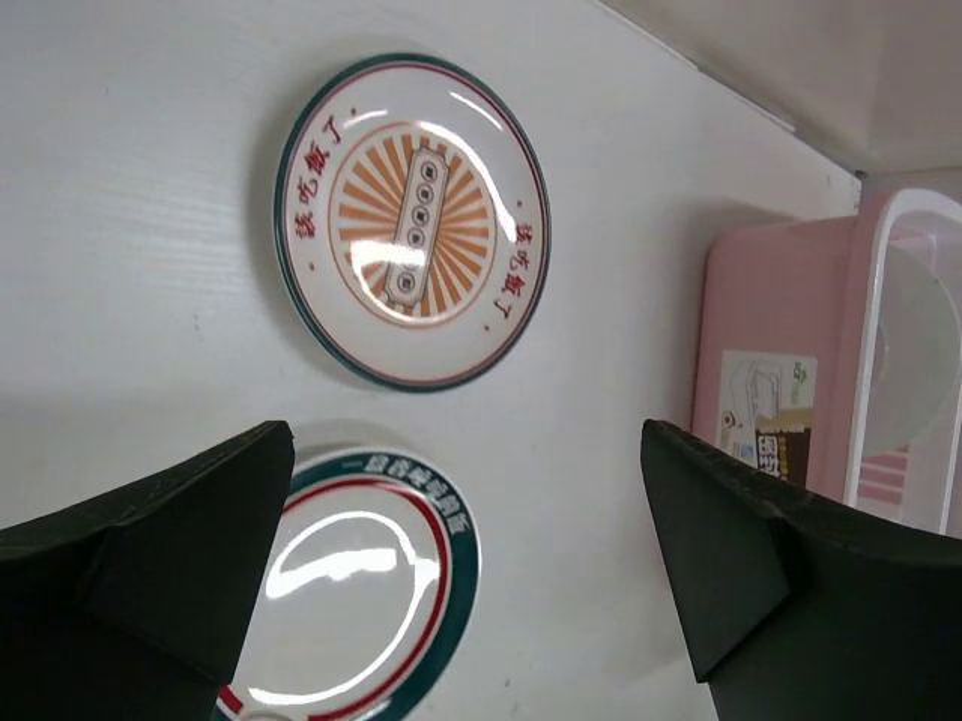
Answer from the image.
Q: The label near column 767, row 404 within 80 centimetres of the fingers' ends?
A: yep
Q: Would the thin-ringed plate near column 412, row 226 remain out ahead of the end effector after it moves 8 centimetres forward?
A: yep
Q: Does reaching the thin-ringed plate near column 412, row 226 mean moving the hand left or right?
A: left
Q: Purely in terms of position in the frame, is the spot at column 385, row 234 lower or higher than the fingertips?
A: higher
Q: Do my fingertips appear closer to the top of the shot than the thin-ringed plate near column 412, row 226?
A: nope
